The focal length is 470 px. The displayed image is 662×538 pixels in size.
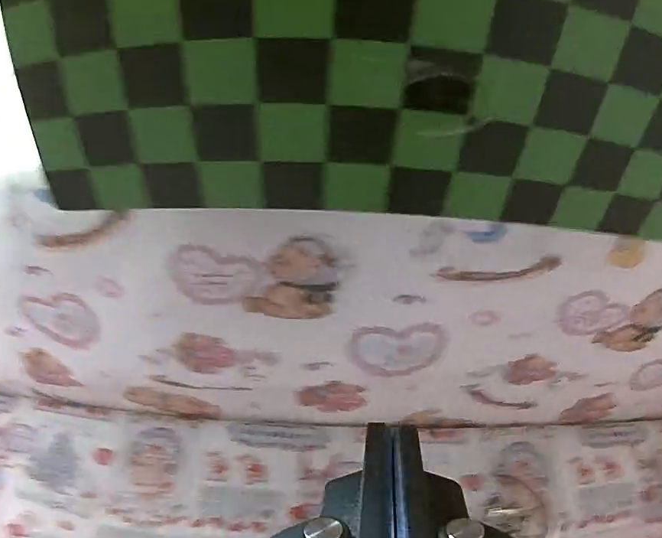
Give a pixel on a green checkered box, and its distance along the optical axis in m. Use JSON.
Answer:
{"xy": [387, 19], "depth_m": 0.069}

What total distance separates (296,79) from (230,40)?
0.014 metres

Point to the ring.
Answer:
(513,509)

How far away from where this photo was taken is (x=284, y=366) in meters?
0.168

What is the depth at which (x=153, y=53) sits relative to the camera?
0.074 metres

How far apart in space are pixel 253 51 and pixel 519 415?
0.186 m

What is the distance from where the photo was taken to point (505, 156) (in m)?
0.088

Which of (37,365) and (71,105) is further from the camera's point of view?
(37,365)

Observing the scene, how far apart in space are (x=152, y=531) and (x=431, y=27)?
0.192 metres

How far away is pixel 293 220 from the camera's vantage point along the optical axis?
12.4cm

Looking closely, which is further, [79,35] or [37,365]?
[37,365]

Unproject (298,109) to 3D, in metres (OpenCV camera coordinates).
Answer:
(-0.006, -0.029, 0.083)

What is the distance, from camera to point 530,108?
7.9 cm

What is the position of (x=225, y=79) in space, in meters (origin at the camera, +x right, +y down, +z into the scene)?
(-0.019, -0.034, 0.078)

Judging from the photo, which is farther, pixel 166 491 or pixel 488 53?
pixel 166 491

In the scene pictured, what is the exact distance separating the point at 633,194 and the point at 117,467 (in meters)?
0.214

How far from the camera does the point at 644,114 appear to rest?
7.6 centimetres

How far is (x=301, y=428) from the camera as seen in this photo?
197 millimetres

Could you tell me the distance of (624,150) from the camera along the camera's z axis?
8.3cm
